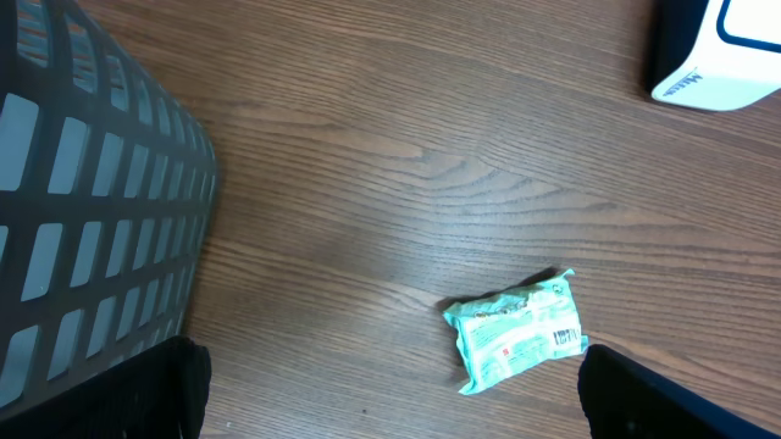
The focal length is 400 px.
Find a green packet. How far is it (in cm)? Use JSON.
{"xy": [519, 324], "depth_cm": 33.4}
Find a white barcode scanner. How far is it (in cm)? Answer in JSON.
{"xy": [714, 72], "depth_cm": 30.9}
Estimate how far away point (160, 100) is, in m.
0.209
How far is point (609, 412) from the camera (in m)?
0.083
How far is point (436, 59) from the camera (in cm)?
35.4
